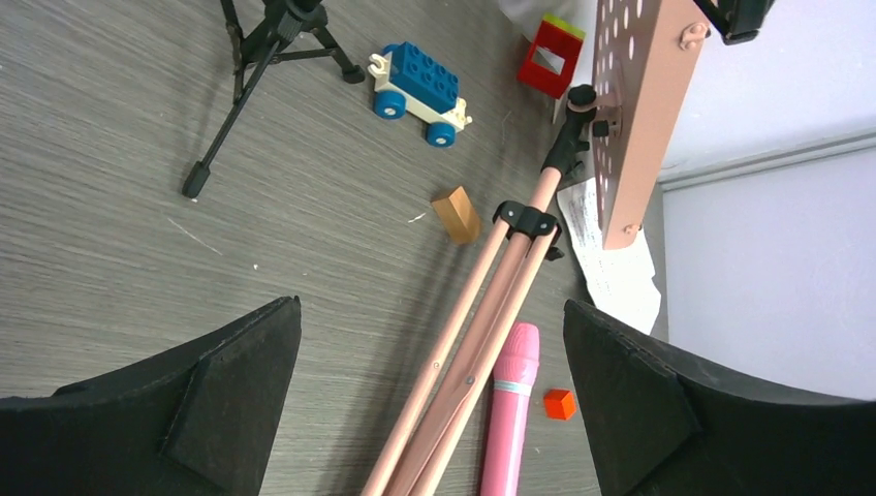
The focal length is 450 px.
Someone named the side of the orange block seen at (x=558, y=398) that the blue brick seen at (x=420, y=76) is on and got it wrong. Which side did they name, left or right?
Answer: Right
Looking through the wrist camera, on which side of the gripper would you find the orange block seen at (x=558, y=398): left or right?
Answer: Right
